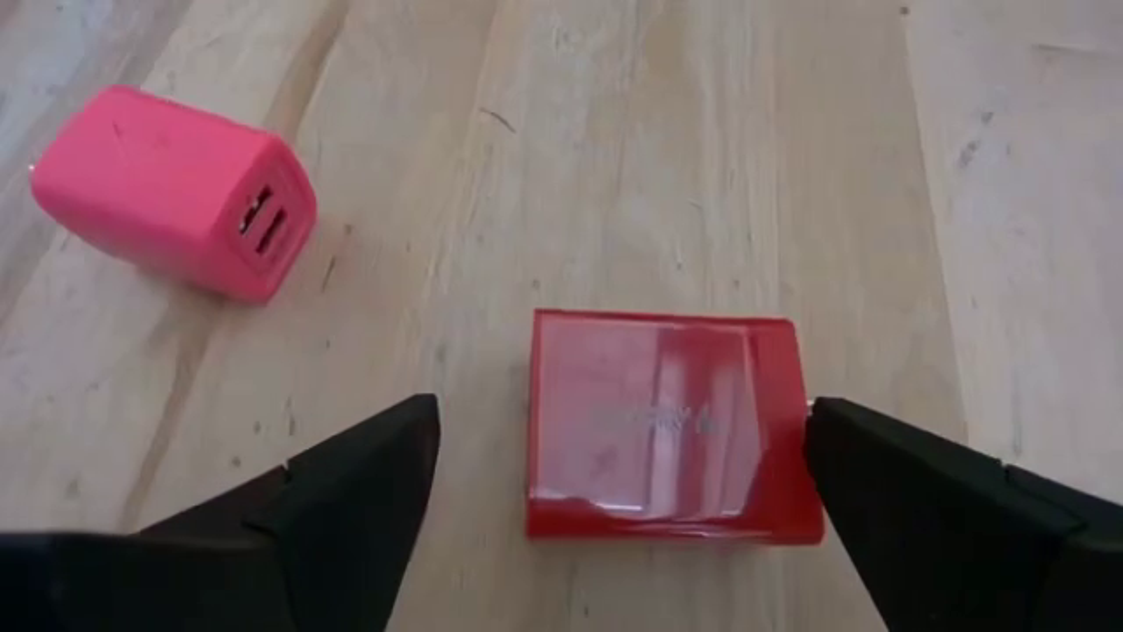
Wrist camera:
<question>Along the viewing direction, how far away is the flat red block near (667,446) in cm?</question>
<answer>about 10 cm</answer>
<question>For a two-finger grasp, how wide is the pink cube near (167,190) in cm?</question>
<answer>about 3 cm</answer>
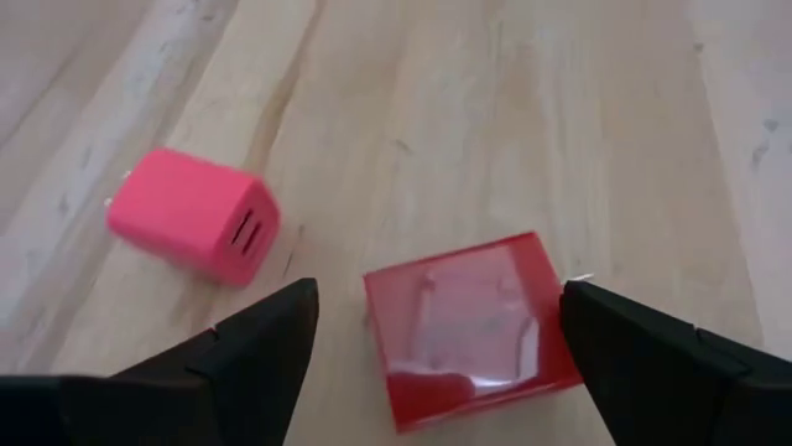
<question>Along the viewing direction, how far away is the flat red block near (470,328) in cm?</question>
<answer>about 11 cm</answer>
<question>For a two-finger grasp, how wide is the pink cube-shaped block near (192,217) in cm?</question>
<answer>about 3 cm</answer>
